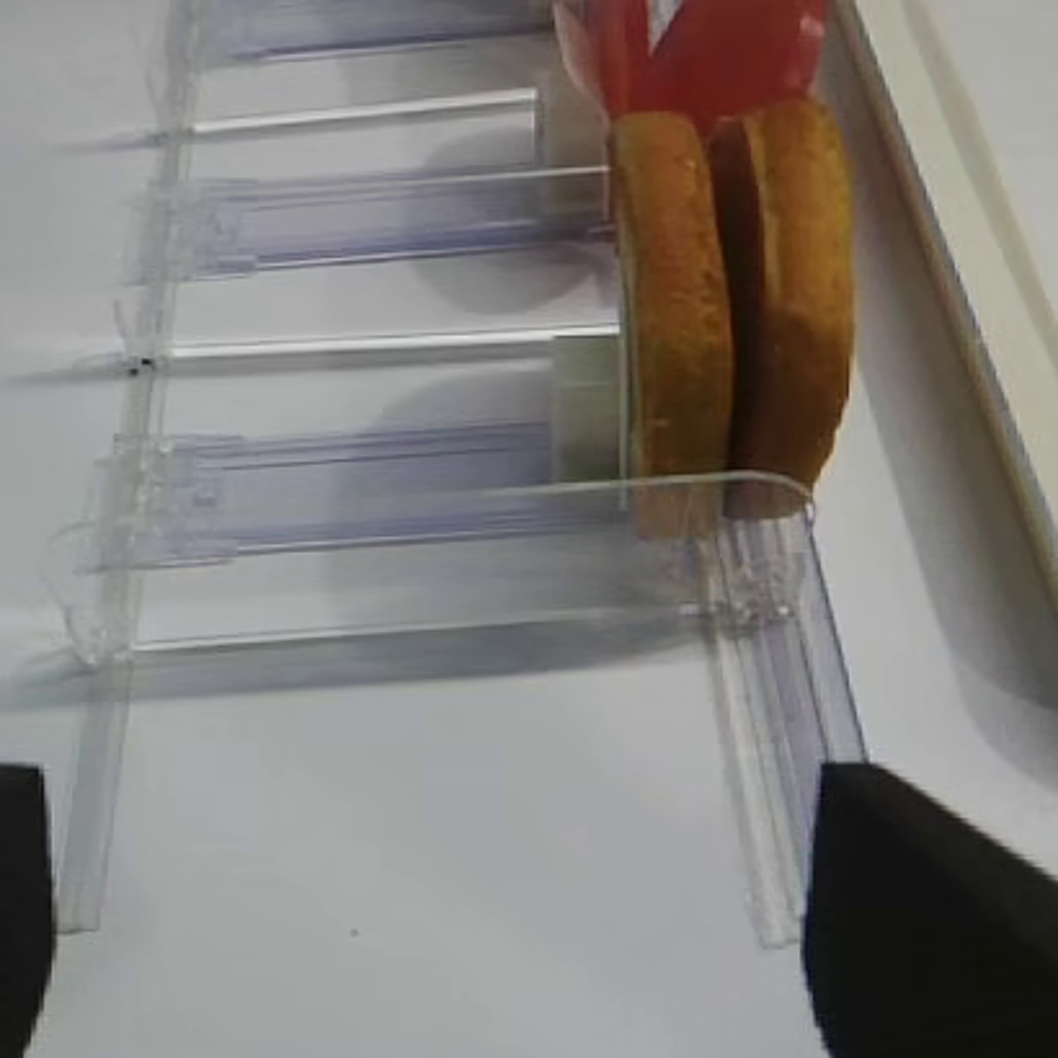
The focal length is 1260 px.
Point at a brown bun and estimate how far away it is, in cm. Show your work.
Pixel: (780, 156)
Edge pixels: (777, 105), (799, 481)
Span in the image = √((799 - 777)² + (481 - 105)²) = 377 px
Real span ≈ 8.0 cm
Depth = focal length · real span / span in the image = 1260 · 8.0 / 377 = 26.7 cm
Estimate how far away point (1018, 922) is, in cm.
8.7
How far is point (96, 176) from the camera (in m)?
0.434
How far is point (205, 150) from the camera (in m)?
0.438
